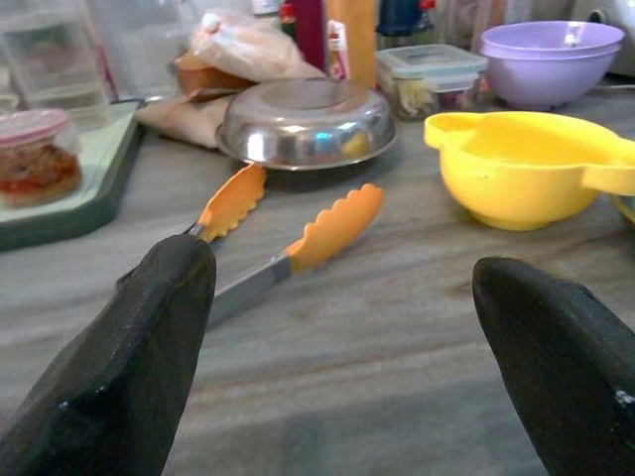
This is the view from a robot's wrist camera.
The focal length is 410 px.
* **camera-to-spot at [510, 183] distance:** 0.24 m.
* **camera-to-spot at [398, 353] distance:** 0.19 m.
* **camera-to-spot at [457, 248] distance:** 0.26 m.
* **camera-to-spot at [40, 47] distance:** 0.45 m.
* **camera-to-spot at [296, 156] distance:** 0.33 m.
